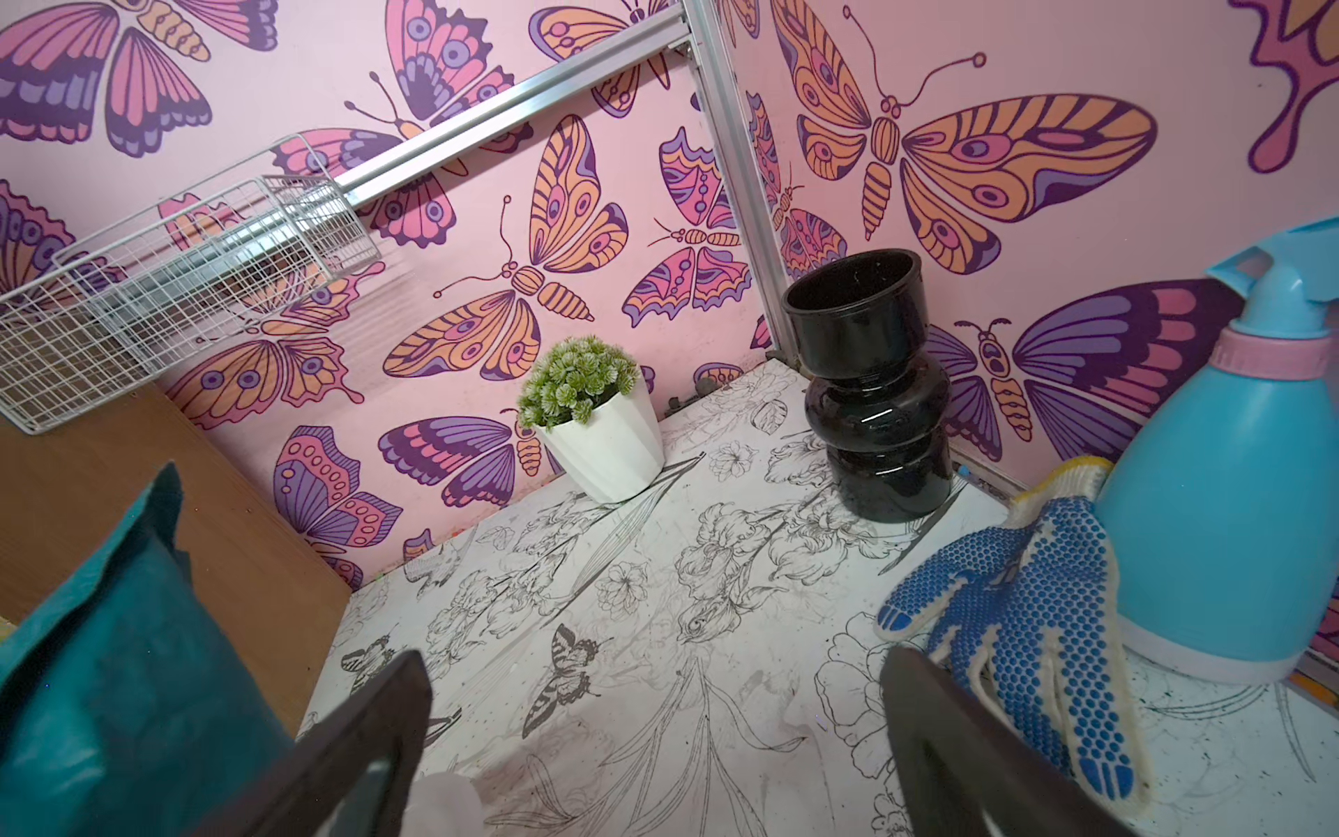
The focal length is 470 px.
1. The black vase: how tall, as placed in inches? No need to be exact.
7 inches.
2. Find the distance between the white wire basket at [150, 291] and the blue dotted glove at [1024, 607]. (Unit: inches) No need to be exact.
30 inches.
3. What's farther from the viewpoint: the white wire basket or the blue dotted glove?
The white wire basket.
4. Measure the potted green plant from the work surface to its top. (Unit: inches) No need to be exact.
7 inches.
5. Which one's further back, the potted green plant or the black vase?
The potted green plant.
